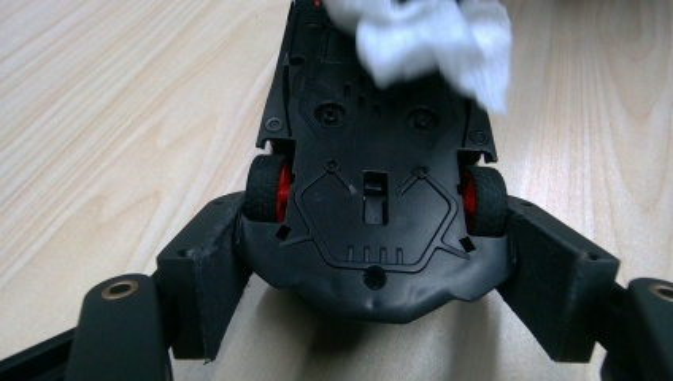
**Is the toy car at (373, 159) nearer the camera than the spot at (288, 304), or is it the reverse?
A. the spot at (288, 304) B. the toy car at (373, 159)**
B.

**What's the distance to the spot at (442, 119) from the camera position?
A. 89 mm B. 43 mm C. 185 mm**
A.

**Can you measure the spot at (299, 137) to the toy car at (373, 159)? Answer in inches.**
0.8 in

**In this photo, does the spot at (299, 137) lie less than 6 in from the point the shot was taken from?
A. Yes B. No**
A.

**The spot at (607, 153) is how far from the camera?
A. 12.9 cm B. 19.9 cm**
A.

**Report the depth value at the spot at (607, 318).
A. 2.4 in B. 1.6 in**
A.

